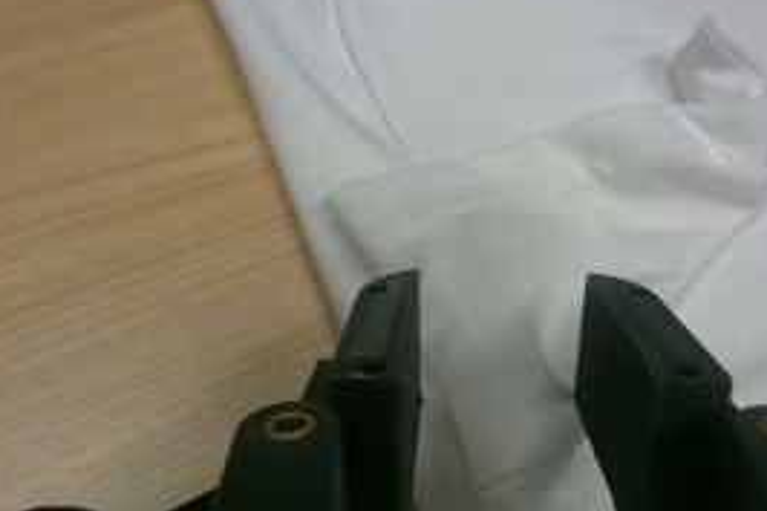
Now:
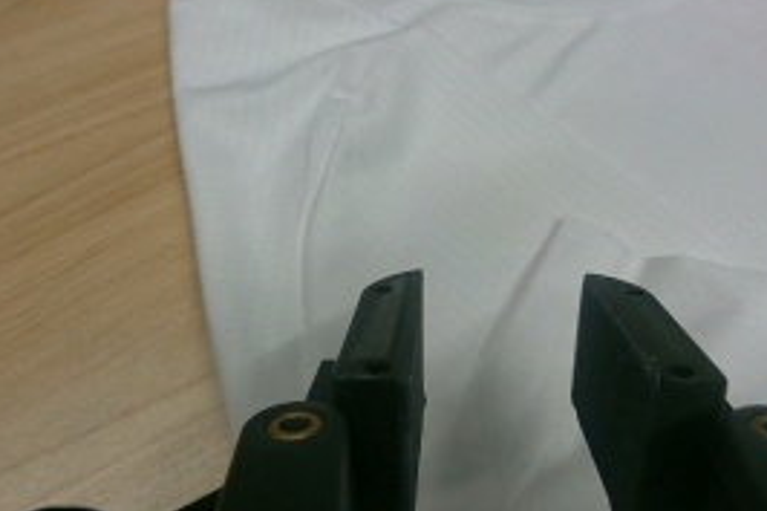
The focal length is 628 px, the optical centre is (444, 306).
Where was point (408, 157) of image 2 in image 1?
[394, 11]
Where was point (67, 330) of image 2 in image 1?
[82, 102]
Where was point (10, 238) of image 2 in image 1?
[35, 27]
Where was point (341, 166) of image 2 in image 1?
[336, 9]
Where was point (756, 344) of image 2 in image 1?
[678, 188]
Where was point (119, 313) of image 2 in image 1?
[130, 95]
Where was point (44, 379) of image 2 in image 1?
[59, 135]
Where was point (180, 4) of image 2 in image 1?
out of view
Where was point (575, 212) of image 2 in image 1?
[535, 72]
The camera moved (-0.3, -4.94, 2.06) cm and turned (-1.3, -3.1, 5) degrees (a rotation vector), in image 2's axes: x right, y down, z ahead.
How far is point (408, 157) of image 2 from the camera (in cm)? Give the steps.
Same point in image 1: (394, 11)
Lens distortion: small
Without the rotation = (394, 11) rotated by (1.3, 3.1, -5) degrees = (401, -1)
Parallax in y = -1 - 157 = -158 px
Pixels from centre = -1 - 306 = -307 px
Depth = (focal length * move down - pixels from centre * move ahead) / parallax = (628 * (-4.94) - (-307) * 2.06) / (-158) = (-3102.32 - (-632.42)) / (-158) = -2469.9 / (-158) = 15.6 cm
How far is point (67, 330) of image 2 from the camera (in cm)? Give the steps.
Same point in image 1: (82, 102)
Lens distortion: small
Without the rotation = (82, 102) rotated by (1.3, 3.1, -5) degrees = (107, 123)
Parallax in y = 123 - 330 = -207 px
Pixels from centre = 123 - 306 = -183 px
Depth = (focal length * move down - pixels from centre * move ahead) / parallax = (628 * (-4.94) - (-183) * 2.06) / (-207) = (-3102.32 - (-376.98)) / (-207) = -2725.34 / (-207) = 13.2 cm
